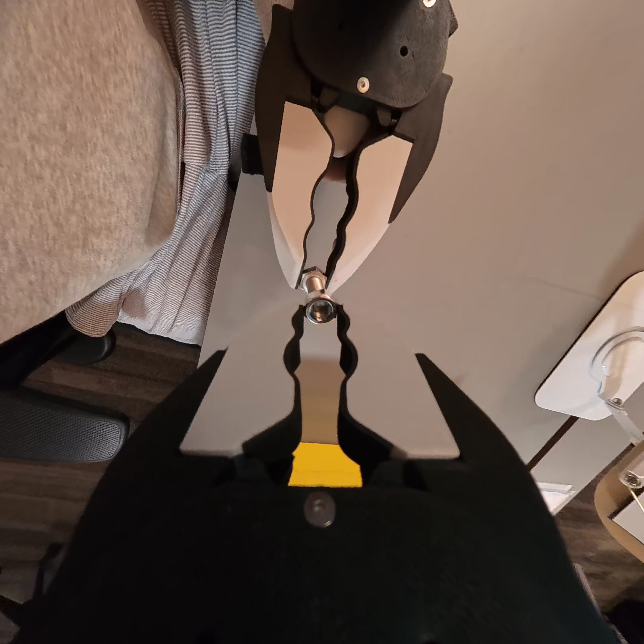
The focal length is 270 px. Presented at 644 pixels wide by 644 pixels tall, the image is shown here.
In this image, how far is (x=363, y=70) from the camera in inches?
4.98

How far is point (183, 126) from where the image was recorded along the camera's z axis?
277mm

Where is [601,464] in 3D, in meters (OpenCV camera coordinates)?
(0.529, 0.270, 0.512)

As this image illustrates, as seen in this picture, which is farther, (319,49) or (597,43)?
(597,43)

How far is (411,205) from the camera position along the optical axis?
283 mm

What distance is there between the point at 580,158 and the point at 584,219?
0.221ft

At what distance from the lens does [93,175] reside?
18.9 centimetres

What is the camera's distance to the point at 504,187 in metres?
0.28

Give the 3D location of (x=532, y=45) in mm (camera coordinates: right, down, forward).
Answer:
(185, -242, 237)

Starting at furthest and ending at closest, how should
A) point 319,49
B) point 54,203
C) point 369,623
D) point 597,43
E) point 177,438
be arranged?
point 597,43
point 54,203
point 319,49
point 177,438
point 369,623

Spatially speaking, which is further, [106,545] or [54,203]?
[54,203]

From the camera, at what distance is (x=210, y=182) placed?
33.8cm

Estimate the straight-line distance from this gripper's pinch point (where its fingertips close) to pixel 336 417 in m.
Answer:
0.29

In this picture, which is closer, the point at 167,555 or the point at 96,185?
the point at 167,555

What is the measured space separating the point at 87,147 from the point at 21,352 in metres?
0.34

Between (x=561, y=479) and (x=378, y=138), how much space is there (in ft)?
2.29

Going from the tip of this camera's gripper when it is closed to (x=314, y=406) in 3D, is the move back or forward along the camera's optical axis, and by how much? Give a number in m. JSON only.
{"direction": "forward", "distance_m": 0.234}

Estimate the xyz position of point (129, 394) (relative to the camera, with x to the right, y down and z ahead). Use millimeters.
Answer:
(-861, 326, 1211)

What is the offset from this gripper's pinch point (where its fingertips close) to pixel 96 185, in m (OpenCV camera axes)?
(-0.158, -0.089, 0.045)

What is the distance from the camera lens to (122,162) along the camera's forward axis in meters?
0.20

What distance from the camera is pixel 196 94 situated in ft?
0.89

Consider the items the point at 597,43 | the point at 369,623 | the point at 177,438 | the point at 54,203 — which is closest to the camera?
the point at 369,623

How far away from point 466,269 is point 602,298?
8.12 inches

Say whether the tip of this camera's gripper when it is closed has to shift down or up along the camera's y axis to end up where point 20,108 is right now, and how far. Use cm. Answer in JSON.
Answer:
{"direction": "up", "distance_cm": 12.8}

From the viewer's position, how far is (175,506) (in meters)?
0.05

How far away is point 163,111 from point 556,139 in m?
0.37

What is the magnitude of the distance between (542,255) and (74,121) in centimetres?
45.6
